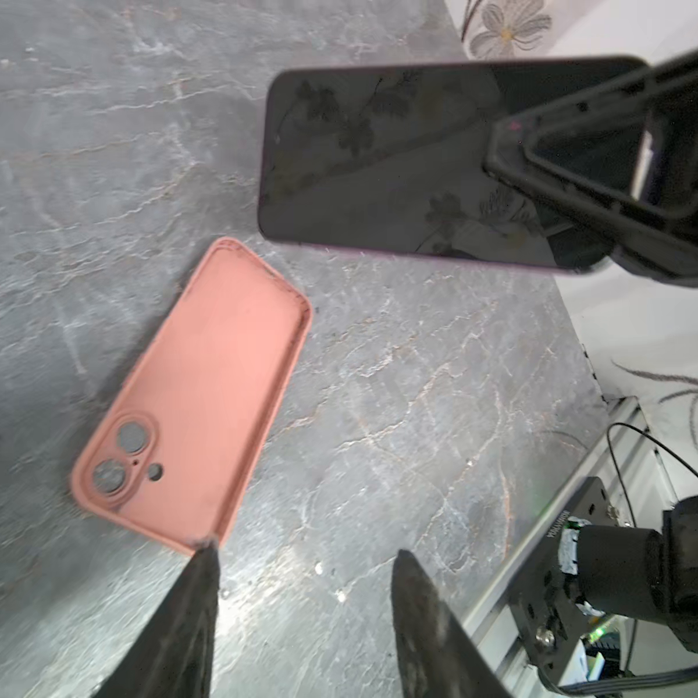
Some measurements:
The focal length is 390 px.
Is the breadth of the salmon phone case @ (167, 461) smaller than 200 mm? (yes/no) yes
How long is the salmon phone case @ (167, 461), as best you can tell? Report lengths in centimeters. roughly 15.4 cm
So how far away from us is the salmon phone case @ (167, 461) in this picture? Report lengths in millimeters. roughly 188 mm
